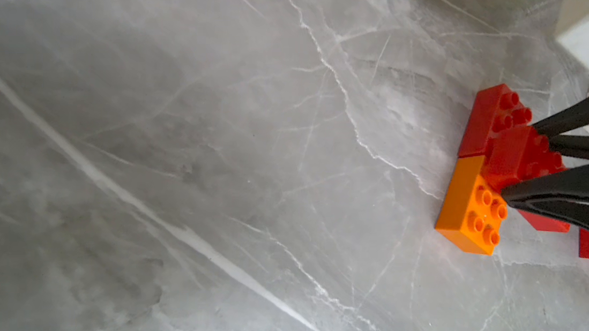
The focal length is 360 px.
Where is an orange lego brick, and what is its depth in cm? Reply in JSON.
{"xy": [472, 215], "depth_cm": 20.7}
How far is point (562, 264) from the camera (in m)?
0.30
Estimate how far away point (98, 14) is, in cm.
13.4
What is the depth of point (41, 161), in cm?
12.4
